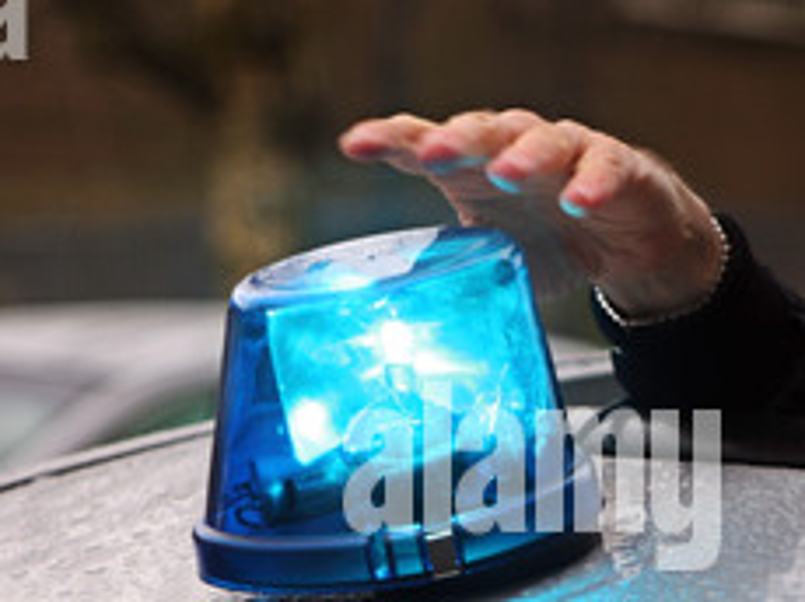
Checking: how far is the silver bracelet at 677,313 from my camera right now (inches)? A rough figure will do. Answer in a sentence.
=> The depth of the silver bracelet at 677,313 is 60 inches.
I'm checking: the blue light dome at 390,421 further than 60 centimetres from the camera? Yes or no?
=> yes
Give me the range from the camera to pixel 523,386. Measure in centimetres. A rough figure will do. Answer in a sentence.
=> The distance from the camera to pixel 523,386 is 131 centimetres.
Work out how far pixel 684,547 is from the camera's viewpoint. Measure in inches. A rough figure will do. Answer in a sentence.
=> Looking through the camera, pixel 684,547 is about 52 inches away.
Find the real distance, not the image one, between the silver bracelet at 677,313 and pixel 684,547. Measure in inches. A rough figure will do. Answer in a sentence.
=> The distance separating the silver bracelet at 677,313 and pixel 684,547 is roughly 8 inches.
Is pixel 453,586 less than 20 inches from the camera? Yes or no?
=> no
